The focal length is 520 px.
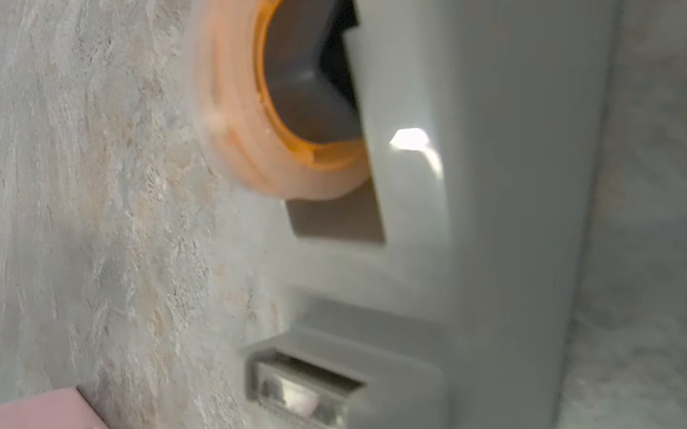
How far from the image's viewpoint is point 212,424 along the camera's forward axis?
0.190 metres

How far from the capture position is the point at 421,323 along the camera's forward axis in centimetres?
10.2

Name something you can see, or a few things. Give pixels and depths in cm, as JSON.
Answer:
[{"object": "tape dispenser", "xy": [485, 115], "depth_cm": 9.1}]

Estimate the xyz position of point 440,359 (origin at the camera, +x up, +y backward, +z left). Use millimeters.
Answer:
(-24, -102, -16)

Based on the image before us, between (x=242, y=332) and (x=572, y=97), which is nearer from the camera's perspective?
(x=572, y=97)

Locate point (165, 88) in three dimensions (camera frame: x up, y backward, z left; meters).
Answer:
(0.050, -0.207, 0.072)

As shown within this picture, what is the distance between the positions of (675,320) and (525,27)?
0.171ft

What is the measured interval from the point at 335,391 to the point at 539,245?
0.136ft

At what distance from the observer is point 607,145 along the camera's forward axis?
0.115m

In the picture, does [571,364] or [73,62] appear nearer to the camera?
[571,364]

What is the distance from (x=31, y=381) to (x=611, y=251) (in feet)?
1.206

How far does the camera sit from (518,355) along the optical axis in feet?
0.347

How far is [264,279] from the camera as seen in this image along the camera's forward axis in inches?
6.73

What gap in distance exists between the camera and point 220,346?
18.7cm

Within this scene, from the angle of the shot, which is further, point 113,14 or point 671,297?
point 113,14

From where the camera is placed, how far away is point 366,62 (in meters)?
0.088

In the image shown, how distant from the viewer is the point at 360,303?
110mm

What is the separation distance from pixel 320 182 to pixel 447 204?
2.0 cm
